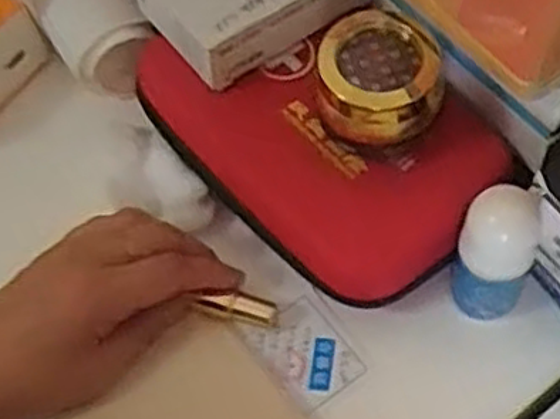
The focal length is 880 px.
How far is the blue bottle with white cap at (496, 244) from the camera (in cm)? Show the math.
Opposite edges: (513, 184), (478, 320)
True size ≈ 7.2 cm
Apparent size = √((513 - 478)² + (320 - 184)²) = 140 px
Depth = focal length × true size / apparent size = 880 × 7.2 / 140 = 45.3 cm
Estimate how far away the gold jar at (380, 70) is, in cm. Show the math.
Opposite edges: (380, 9), (380, 147)
True size ≈ 7.0 cm
Apparent size = 147 - 9 = 138 px
Depth = focal length × true size / apparent size = 880 × 7.0 / 138 = 44.6 cm
